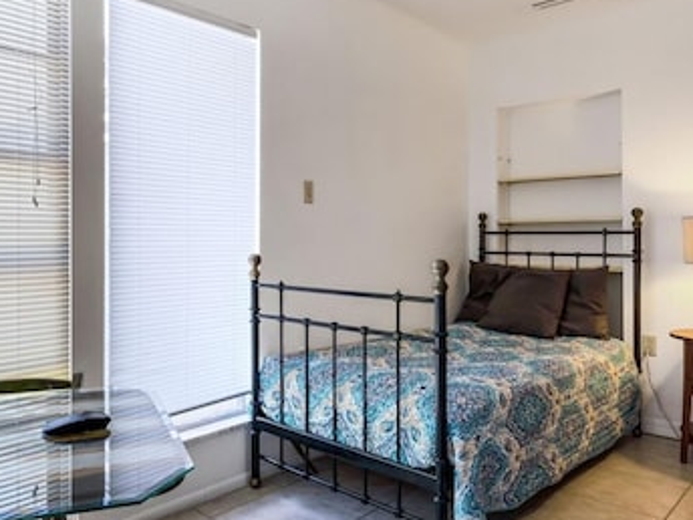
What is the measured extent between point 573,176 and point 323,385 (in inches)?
92.8

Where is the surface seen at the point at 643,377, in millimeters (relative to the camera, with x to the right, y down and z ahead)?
(1695, 682, 3626)

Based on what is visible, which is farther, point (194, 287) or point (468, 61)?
point (468, 61)

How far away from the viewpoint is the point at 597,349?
10.4 feet

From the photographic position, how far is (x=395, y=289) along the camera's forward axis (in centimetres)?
358

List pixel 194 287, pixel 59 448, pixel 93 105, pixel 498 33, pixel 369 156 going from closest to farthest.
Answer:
pixel 59 448
pixel 93 105
pixel 194 287
pixel 369 156
pixel 498 33

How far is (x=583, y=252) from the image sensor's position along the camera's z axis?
3875 mm

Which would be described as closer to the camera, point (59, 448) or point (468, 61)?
point (59, 448)

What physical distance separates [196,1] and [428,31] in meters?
1.85

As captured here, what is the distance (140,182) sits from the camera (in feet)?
7.47

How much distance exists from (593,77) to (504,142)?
0.67 metres

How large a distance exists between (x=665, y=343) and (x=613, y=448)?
701 millimetres

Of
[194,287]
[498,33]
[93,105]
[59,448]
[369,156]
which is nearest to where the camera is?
[59,448]

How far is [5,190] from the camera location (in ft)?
6.17

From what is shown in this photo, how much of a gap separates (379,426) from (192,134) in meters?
1.43

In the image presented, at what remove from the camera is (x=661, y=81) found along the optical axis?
3545mm

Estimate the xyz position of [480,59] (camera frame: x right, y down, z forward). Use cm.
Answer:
(91, -141, 421)

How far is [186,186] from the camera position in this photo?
8.06ft

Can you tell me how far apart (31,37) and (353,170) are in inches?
69.5

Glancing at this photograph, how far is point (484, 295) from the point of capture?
3.87m

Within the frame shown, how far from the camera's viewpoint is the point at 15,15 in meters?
1.91

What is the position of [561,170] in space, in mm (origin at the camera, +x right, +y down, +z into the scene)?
(1369, -588, 3994)

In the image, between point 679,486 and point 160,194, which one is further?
point 679,486
